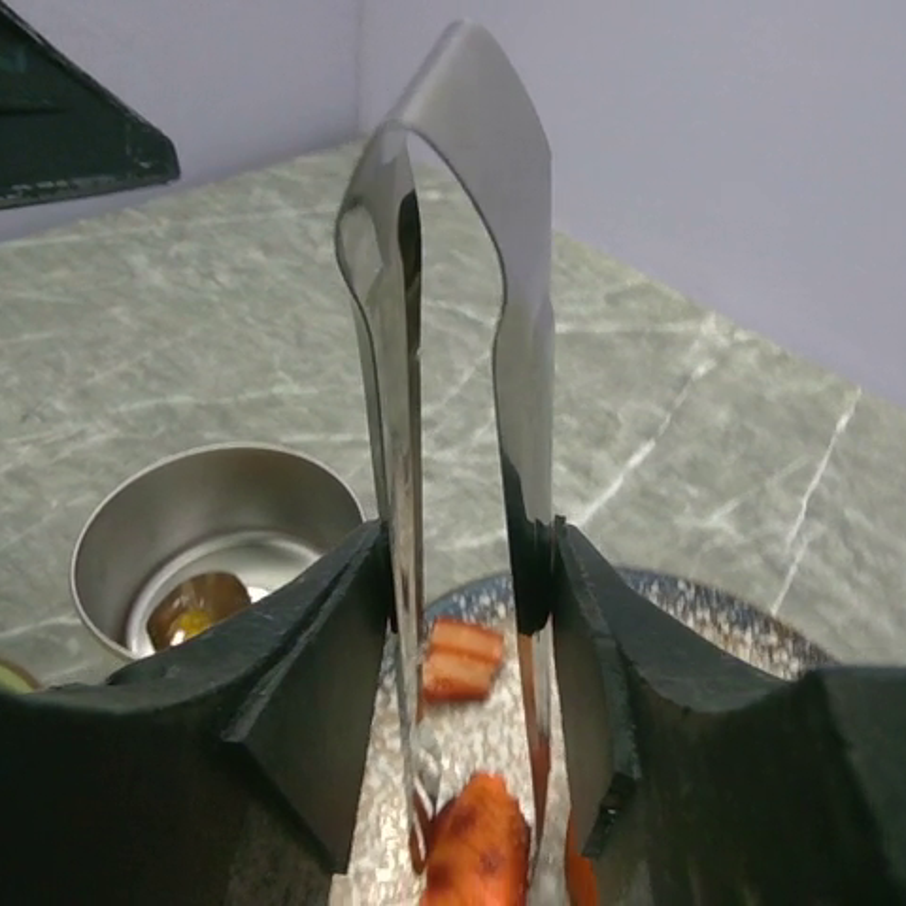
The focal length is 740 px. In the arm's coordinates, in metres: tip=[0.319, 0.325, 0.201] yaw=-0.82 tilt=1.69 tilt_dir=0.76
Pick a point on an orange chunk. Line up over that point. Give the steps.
Orange chunk: pixel (482, 852)
Spot straight below the gripper: (440, 834)
Gap right in the picture ≈ 0.015 m
Gap up in the picture ≈ -0.007 m
Picture right, in the arm's axes = (cos(yaw), sin(yaw)) = (cos(-0.82), sin(-0.82)) = (0.682, -0.731)
Picture up, in the arm's axes = (-sin(yaw), cos(yaw)) = (0.731, 0.682)
Move = gap right * picture right + gap up * picture up = 0.015 * (0.682, -0.731) + (-0.007) * (0.731, 0.682) = (0.005, -0.016) m
New position = tip + move = (0.319, 0.325) + (0.005, -0.016) = (0.324, 0.309) m
Length of the move = sqrt(0.005^2 + (-0.016)^2) = 0.017 m
Already lined up (within 0.02 m)? 0.017 < 0.02, so yes
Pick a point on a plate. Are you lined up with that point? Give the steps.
Plate: pixel (706, 614)
Spot straight below the gripper: (440, 834)
Gap right in the picture ≈ 0.124 m
Gap up in the picture ≈ 0.110 m
Picture right, in the arm's axes = (cos(yaw), sin(yaw)) = (cos(-0.82), sin(-0.82)) = (0.682, -0.731)
Picture up, in the arm's axes = (-sin(yaw), cos(yaw)) = (0.731, 0.682)
Move = gap right * picture right + gap up * picture up = 0.124 * (0.682, -0.731) + 0.110 * (0.731, 0.682) = (0.165, -0.016) m
New position = tip + move = (0.319, 0.325) + (0.165, -0.016) = (0.484, 0.309) m
Length of the move = sqrt(0.165^2 + (-0.016)^2) = 0.166 m
Lined up (within 0.02 m)? 0.166 >= 0.02, so no
